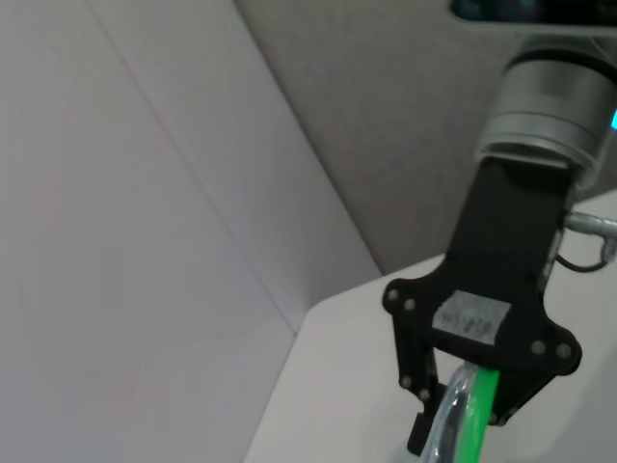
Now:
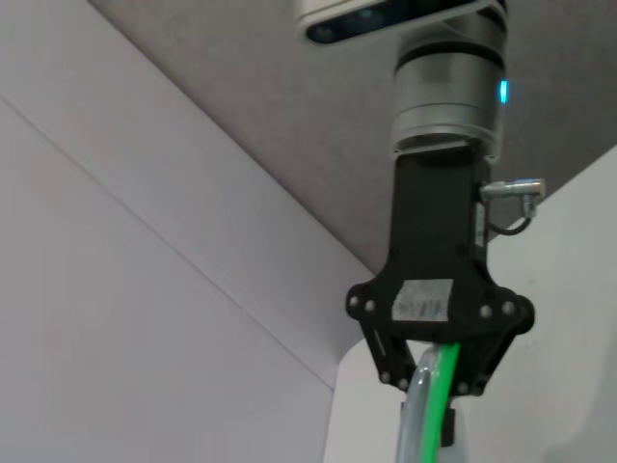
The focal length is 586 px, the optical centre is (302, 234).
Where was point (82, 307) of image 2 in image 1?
[73, 179]
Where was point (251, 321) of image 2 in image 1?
[235, 246]
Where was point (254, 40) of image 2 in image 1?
out of view
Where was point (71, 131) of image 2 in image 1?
out of view
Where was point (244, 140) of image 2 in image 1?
[274, 64]
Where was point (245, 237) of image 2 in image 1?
[250, 162]
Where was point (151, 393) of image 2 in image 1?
[122, 285]
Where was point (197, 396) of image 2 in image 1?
[165, 302]
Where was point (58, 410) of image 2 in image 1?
[25, 274]
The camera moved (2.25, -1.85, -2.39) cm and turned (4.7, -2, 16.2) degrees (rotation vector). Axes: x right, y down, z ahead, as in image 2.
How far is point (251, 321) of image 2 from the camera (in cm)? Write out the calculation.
In image 1: (235, 246)
Lens distortion: small
With the camera's turn undone = (235, 246) rotated by (-4.7, 2, -16.2) degrees = (268, 309)
Parallax in x = 268 - 251 = 17 px
Pixels from centre = 268 - 302 = -34 px
Depth = (focal length · move right - pixels from centre · move ahead) / parallax = (586 · 2.25 - (-34) · (-2.39)) / 17 = (1318.5 - 81.26) / 17 = 1237.24 / 17 = 72.8 cm
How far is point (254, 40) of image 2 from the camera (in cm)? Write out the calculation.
In image 1: out of view, so can't triangulate
Depth ≈ 90.3 cm
